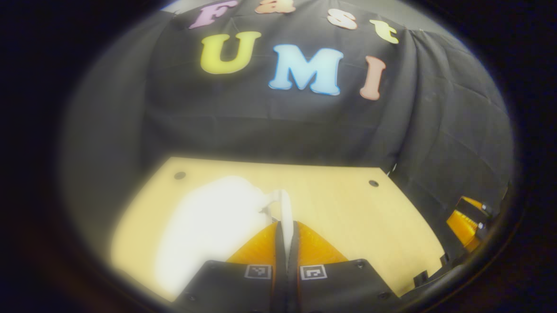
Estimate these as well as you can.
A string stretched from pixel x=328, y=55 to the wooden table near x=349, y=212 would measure ninety-three centimetres.
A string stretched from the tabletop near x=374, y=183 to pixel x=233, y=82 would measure one hundred centimetres.
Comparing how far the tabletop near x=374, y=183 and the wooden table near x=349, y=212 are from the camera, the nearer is the wooden table.
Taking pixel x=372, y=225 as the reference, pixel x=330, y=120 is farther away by forty-five centimetres.
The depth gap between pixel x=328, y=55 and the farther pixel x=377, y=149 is twenty-eight centimetres.
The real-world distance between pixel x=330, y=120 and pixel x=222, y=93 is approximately sixty-seven centimetres.
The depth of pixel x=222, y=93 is seventy-nine centimetres.
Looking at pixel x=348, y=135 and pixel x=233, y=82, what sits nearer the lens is pixel x=233, y=82.
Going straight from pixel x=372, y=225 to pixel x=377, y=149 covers seventy-four centimetres.
